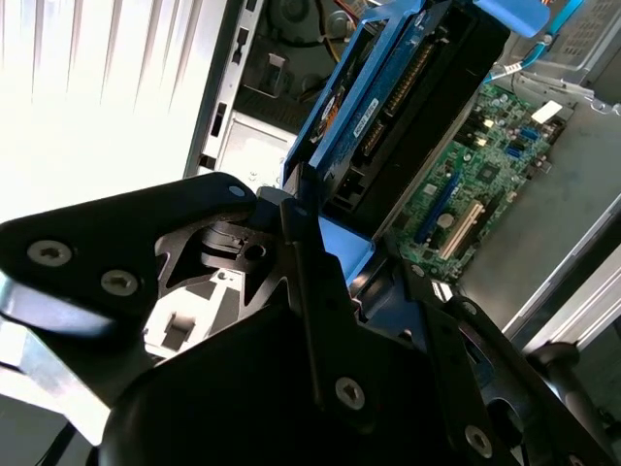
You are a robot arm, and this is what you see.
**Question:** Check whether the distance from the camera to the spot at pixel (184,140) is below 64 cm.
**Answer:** yes

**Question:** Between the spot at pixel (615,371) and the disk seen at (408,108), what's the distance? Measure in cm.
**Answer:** ~232.8 cm

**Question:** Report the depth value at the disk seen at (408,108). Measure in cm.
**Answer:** ~12.7 cm

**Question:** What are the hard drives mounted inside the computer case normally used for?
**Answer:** They are normally used to store digital data.

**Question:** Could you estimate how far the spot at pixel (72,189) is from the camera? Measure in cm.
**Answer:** ~51.3 cm

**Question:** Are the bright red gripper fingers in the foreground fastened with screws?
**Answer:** Yes, but the fingers are black.

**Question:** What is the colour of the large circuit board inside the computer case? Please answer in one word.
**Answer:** Green

